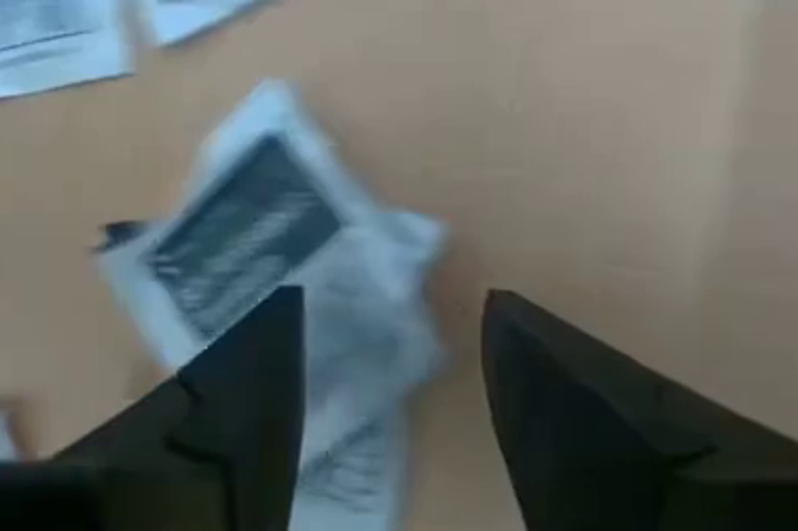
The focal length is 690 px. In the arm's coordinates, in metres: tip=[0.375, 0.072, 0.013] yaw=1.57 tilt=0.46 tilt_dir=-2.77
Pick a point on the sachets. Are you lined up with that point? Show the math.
Sachets: pixel (263, 254)
Where the gripper would land: (399, 336)
Error right in the image ≈ -0.024 m
Error up in the image ≈ 0.014 m
Image right, in the arm's axes = (cos(yaw), sin(yaw)) = (cos(1.57), sin(1.57)) = (0.001, 1.000)
Image up, in the arm's axes = (-sin(yaw), cos(yaw)) = (-1.000, 0.001)
Move = error right * image right + error up * image up = -0.024 * (0.001, 1.000) + 0.014 * (-1.000, 0.001) = (-0.014, -0.024) m
Target = tip + move = (0.375, 0.072) + (-0.014, -0.024) = (0.361, 0.048) m
Length of the move = sqrt((-0.014)^2 + (-0.024)^2) = 0.028 m
Lined up (within 0.02 m)? 0.028 >= 0.02, so no
